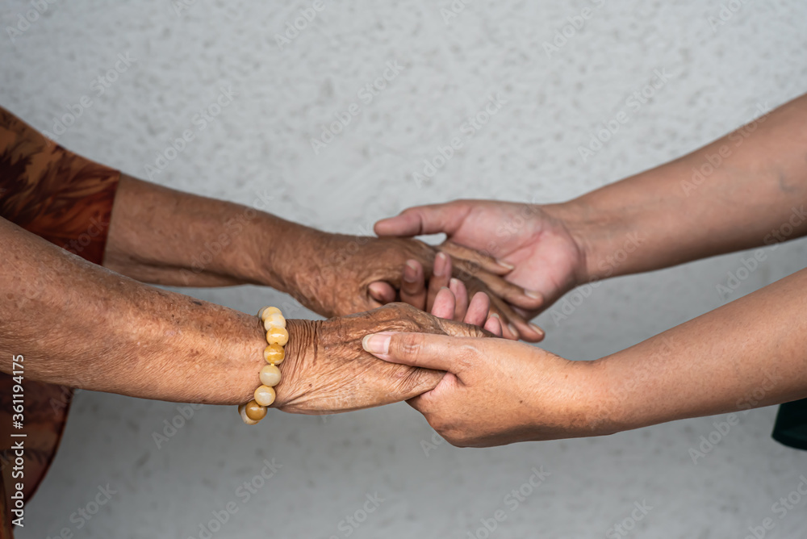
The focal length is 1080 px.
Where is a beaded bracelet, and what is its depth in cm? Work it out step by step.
Pixel: (269, 369)
Opposite edges: (255, 424), (279, 309)
Apparent size = √((279 − 255)² + (424 − 309)²) = 117 px
Actual size ≈ 7.0 cm
Depth = focal length × actual size ÷ apparent size = 1080 × 7.0 ÷ 117 = 64.6 cm
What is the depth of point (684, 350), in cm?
63.0
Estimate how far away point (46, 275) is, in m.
0.576
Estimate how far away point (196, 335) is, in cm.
62.4
